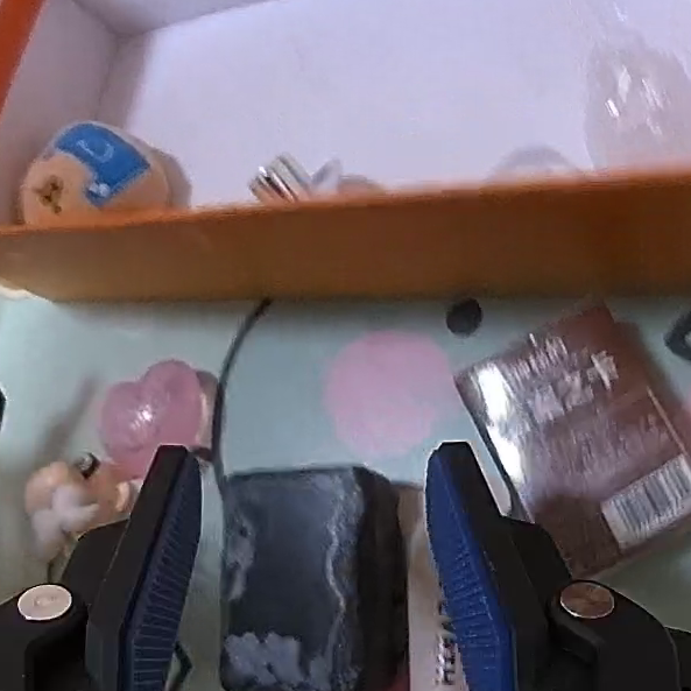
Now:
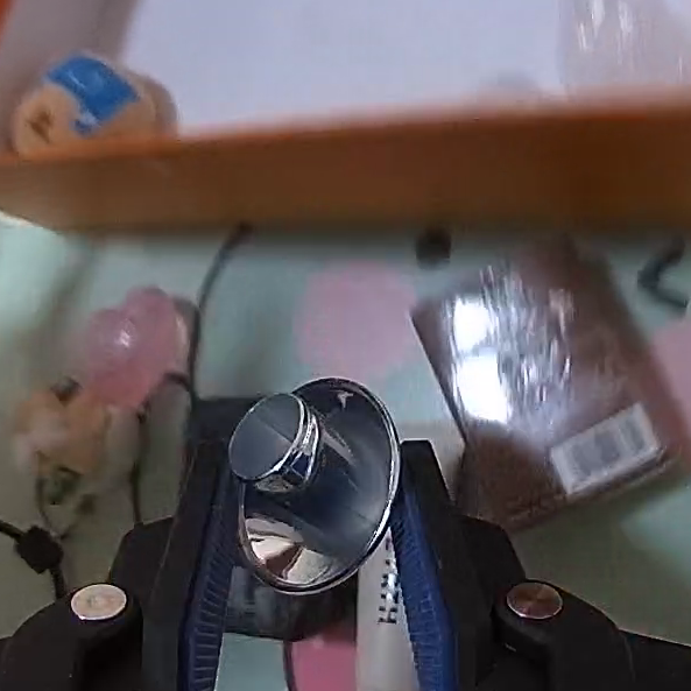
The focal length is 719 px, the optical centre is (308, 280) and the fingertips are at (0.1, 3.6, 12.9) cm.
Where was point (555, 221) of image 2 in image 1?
[585, 288]
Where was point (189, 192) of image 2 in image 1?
[208, 264]
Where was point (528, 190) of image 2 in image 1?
[558, 258]
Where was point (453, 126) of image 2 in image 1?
[485, 196]
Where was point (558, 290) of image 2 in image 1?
[600, 353]
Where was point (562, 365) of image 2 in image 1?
[608, 423]
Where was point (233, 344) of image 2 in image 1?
[261, 417]
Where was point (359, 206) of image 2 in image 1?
[386, 277]
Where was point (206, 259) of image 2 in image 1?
[228, 332]
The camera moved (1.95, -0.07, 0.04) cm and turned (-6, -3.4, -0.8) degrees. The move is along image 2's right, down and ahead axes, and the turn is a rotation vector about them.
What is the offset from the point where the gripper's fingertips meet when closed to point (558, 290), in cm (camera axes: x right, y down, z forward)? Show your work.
Same point in image 1: (600, 353)
Lens distortion: too large to triangulate
Depth ≈ 14.6 cm
Right of the camera ≈ 5.3 cm
Down from the camera ≈ 0.2 cm
Offset = (right, down, depth) − fingertips = (5.3, 0.2, 14.6) − (0.1, 3.6, 12.9) = (5.2, -3.4, 1.7) cm
Is that point where the fingertips would close? no
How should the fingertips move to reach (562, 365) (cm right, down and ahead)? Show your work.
Same point in image 1: (608, 423)
Lens distortion: too large to triangulate
Depth ≈ 13.8 cm
Right of the camera ≈ 5.1 cm
Down from the camera ≈ 1.7 cm
Offset = (right, down, depth) − fingertips = (5.1, 1.7, 13.8) − (0.1, 3.6, 12.9) = (5.0, -1.9, 0.9) cm
Is that point where the fingertips would close? no
